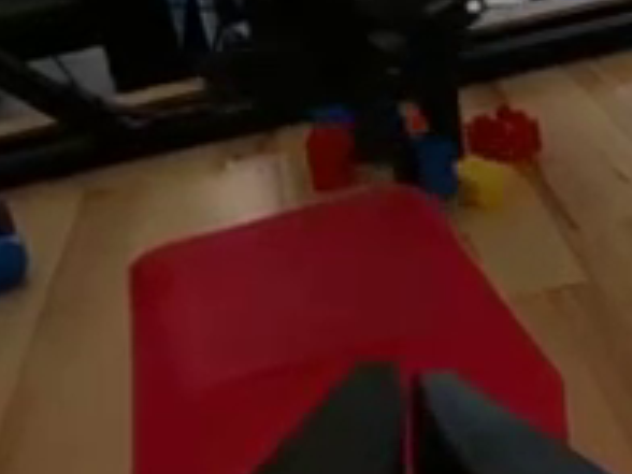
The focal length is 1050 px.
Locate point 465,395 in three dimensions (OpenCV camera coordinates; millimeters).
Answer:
(14, 14, 96)

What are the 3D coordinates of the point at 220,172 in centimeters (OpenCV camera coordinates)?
(-6.4, -4.3, 70.5)

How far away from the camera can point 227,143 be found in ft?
2.485

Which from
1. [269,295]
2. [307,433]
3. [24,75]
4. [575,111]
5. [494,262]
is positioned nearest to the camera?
[307,433]

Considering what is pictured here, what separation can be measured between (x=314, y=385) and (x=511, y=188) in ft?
0.656

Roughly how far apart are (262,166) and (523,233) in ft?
0.733

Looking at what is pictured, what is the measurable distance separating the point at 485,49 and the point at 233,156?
0.202 m

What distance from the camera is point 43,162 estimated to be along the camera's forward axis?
76.5cm

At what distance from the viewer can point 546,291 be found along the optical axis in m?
0.476

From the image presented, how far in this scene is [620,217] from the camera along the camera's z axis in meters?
0.526

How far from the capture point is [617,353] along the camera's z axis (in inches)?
16.66

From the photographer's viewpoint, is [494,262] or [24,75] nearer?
[494,262]

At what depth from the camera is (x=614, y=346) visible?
1.406 feet

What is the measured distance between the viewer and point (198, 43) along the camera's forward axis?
1126mm

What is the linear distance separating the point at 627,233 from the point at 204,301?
211mm

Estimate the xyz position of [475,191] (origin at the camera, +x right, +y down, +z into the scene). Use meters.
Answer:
(0.087, -0.025, 0.571)

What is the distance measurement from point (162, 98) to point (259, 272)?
39.9cm

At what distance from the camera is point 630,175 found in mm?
570

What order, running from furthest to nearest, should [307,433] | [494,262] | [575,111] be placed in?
[575,111] > [494,262] > [307,433]

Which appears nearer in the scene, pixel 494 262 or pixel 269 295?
pixel 269 295

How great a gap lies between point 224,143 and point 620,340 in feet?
1.296

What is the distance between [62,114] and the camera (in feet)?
2.444
